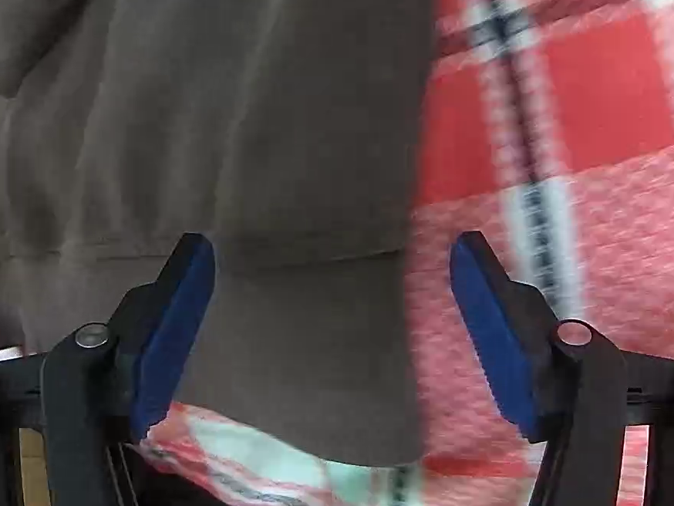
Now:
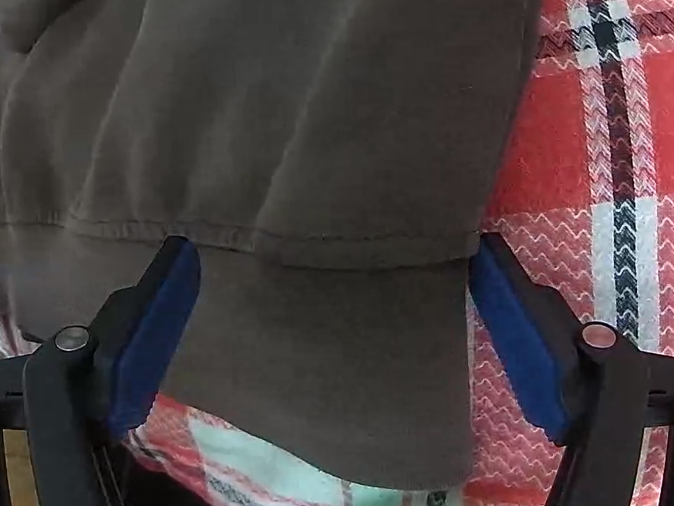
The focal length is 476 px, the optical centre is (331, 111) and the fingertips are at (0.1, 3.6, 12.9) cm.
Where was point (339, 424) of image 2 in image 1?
[306, 401]
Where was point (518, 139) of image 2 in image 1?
[427, 135]
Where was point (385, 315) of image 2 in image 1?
[331, 306]
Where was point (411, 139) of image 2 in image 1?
[332, 142]
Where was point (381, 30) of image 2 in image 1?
[299, 47]
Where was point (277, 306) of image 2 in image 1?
[237, 305]
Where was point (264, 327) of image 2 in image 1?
[229, 326]
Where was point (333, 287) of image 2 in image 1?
[281, 283]
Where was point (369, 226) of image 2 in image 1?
[304, 224]
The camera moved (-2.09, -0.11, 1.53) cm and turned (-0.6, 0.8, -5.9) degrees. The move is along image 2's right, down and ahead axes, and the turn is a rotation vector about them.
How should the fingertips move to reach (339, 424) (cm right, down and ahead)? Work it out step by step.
In image 1: (306, 401)
Lens distortion: too large to triangulate
Estimated depth ≈ 11.2 cm
Right of the camera ≈ 0.2 cm
Down from the camera ≈ 8.8 cm
Offset = (right, down, depth) - fingertips = (0.2, 8.8, 11.2) - (0.1, 3.6, 12.9) = (0.1, 5.2, -1.7) cm
If I closed now, would that point be between the fingertips? no
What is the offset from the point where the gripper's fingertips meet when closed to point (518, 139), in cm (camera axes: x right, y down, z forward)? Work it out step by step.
In image 1: (427, 135)
Lens distortion: too large to triangulate
Estimated depth ≈ 12.8 cm
Right of the camera ≈ 5.3 cm
Down from the camera ≈ 0.8 cm
Offset = (right, down, depth) - fingertips = (5.3, 0.8, 12.8) - (0.1, 3.6, 12.9) = (5.2, -2.8, -0.1) cm
If I closed now, would that point be between the fingertips? no
